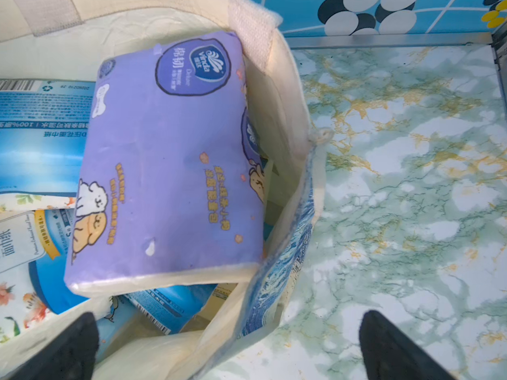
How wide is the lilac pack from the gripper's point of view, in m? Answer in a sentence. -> For the lilac pack, the width is 0.096 m.
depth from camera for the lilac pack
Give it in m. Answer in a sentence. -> Along the camera's viewing axis, the lilac pack is 0.128 m out.
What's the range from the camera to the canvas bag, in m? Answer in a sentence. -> In this image, the depth of the canvas bag is roughly 0.202 m.
